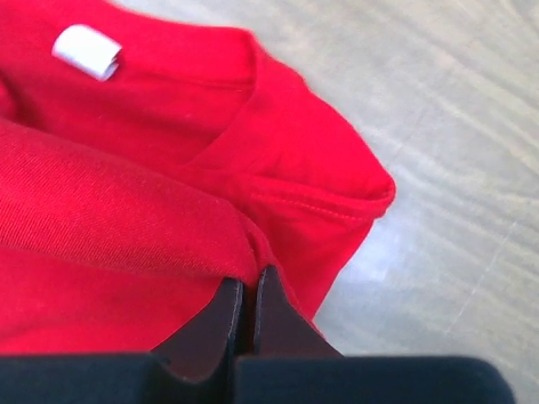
1. Suppose the red cloth at (82,210) moved straight down the image without any sideways drift. Would it end up in the left half of the frame?
A) no
B) yes
B) yes
2. Which direction, left or right, would you tug the small white label at (82,47) to get it farther from the middle of the image?
A) right
B) left
B) left
